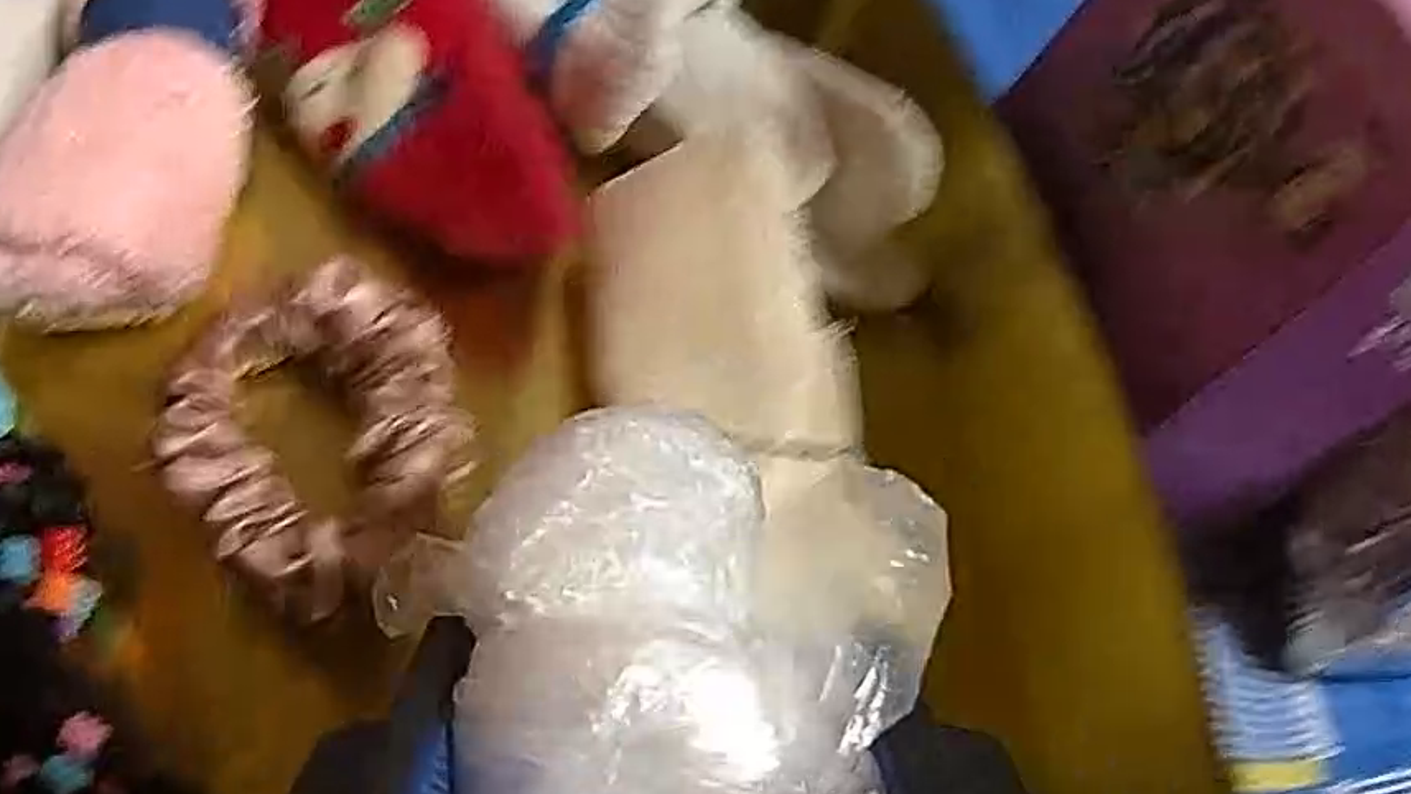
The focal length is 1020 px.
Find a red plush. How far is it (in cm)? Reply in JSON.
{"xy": [419, 122], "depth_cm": 19.7}
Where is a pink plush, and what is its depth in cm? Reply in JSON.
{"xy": [122, 147], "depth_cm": 16.1}
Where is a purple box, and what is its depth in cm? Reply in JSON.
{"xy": [1258, 163], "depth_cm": 15.5}
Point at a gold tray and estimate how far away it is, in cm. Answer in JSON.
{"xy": [1028, 378], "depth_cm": 19.0}
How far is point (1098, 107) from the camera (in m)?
0.198
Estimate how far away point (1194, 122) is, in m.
0.171
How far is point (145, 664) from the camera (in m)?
0.151
